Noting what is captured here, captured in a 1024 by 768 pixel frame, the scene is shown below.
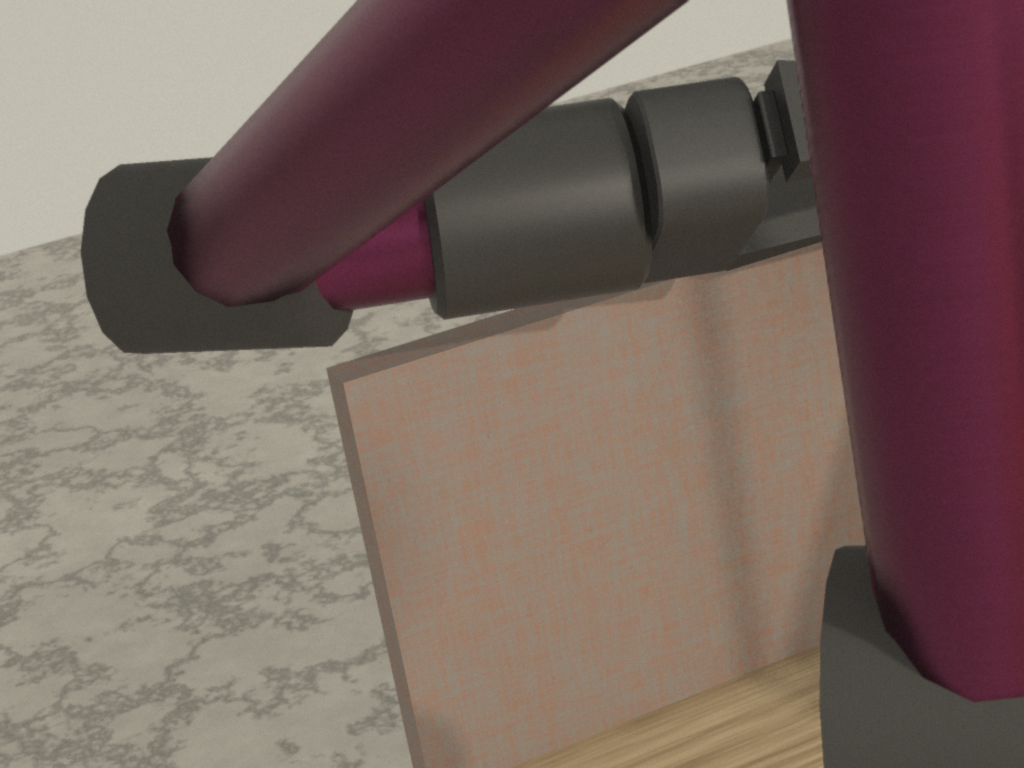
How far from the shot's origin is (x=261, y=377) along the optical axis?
356.5 cm

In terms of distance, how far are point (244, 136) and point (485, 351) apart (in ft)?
0.620

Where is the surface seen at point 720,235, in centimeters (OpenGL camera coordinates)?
(7.3, 5.2, -65.5)

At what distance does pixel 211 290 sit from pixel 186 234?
0.022 meters

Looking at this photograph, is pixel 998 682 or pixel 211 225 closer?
pixel 998 682

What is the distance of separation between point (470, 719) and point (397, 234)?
22.9cm

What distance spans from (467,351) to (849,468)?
0.194 metres

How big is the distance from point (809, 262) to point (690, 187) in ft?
0.510

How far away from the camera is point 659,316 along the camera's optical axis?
2.453 feet

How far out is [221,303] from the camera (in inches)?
24.70

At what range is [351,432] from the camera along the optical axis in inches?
27.98

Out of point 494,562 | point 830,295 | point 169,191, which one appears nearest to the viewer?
point 830,295

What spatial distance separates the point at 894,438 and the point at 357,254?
297 mm

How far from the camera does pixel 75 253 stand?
4540 mm

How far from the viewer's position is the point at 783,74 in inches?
24.44

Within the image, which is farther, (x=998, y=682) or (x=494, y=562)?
(x=494, y=562)

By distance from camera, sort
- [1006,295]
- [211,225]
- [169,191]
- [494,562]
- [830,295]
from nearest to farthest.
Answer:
1. [1006,295]
2. [830,295]
3. [211,225]
4. [169,191]
5. [494,562]

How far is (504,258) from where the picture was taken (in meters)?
0.640

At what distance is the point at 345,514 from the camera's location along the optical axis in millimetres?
2952

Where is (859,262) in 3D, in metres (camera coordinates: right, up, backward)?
(0.067, 0.023, -0.359)

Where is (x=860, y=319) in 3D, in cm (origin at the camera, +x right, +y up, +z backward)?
(6.9, 1.3, -36.8)

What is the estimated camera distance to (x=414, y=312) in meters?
3.761
